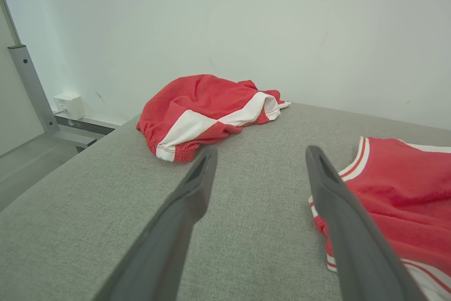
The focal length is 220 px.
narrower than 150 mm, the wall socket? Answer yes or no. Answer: Yes
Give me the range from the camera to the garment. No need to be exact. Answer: Its depth is about 225 mm.
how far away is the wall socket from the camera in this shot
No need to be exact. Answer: About 808 mm from the camera.
